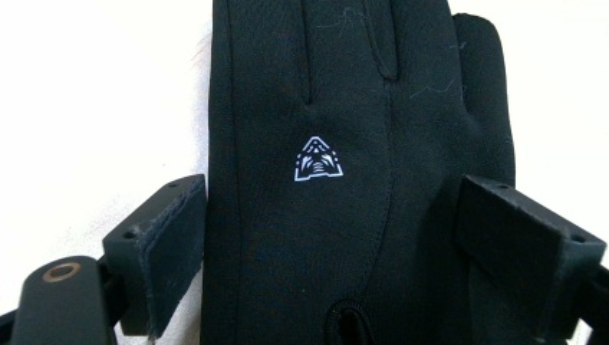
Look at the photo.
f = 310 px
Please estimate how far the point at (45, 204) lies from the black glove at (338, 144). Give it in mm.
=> ~101 mm
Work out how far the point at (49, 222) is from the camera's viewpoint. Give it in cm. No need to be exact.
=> ~10 cm
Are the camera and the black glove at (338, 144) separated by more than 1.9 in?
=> Yep
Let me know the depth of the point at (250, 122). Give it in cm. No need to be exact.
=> ~10 cm
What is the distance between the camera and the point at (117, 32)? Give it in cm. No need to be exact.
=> ~13 cm
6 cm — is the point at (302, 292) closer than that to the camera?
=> Nope
